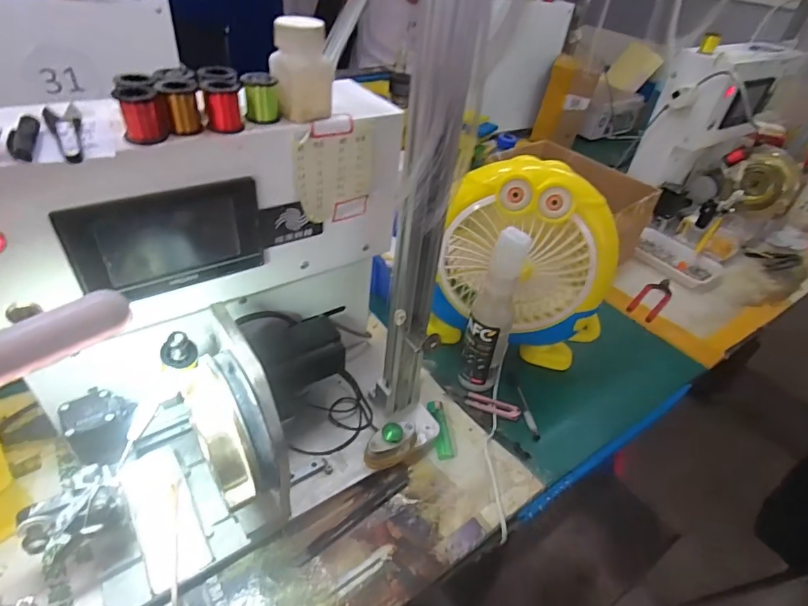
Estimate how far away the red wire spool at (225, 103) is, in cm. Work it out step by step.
Edge pixels: (222, 79), (222, 133)
Physical size ≈ 4.0 cm
Apparent size = 133 - 79 = 54 px
Focal length ≈ 460 px
Distance from the camera = focal length × physical size / apparent size = 460 × 4.0 / 54 = 34.1 cm
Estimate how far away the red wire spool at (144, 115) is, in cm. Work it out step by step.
Edge pixels: (141, 86), (141, 145)
Physical size ≈ 4.0 cm
Apparent size = 145 - 86 = 59 px
Distance from the camera = focal length × physical size / apparent size = 460 × 4.0 / 59 = 31.2 cm
